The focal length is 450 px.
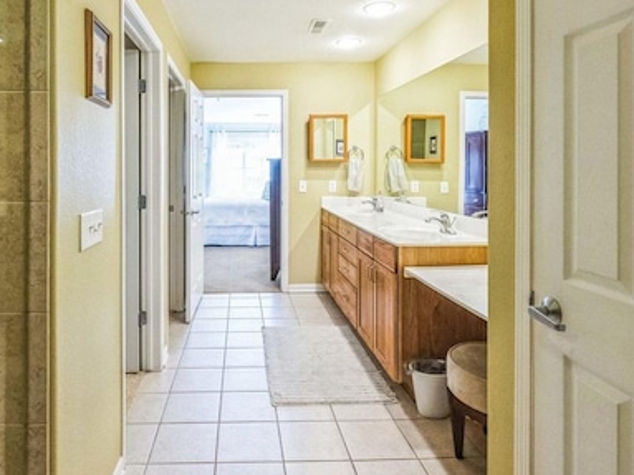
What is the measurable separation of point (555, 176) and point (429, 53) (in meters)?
2.38

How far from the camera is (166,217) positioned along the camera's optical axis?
290 cm

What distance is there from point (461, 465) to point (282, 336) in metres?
1.62

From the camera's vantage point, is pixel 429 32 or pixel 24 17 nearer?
pixel 24 17

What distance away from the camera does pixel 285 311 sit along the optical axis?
13.5 feet

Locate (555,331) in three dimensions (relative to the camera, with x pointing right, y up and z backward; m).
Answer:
(0.57, -0.22, -1.24)

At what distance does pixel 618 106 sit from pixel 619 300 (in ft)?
1.30

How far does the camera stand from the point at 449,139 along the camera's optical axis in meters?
3.31

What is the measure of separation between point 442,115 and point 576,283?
245cm

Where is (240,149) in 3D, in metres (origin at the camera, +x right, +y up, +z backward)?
(-1.72, 1.96, -9.76)

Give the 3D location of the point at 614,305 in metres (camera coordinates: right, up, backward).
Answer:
(0.60, -0.13, -1.05)

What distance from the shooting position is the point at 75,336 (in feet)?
4.31

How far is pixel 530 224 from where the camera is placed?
130 centimetres

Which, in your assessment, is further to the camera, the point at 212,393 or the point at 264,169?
the point at 264,169

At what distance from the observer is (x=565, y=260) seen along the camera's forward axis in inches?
46.9

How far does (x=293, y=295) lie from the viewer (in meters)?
4.66

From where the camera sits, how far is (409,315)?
101 inches

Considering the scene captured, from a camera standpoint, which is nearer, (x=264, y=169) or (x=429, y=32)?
(x=429, y=32)

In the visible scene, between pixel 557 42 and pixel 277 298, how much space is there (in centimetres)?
368

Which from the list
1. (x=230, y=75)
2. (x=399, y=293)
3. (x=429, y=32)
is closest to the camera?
(x=399, y=293)

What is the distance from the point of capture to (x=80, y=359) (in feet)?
4.47

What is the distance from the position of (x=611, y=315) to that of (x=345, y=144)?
12.2 ft

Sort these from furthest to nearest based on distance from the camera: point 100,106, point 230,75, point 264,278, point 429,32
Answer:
point 264,278 → point 230,75 → point 429,32 → point 100,106
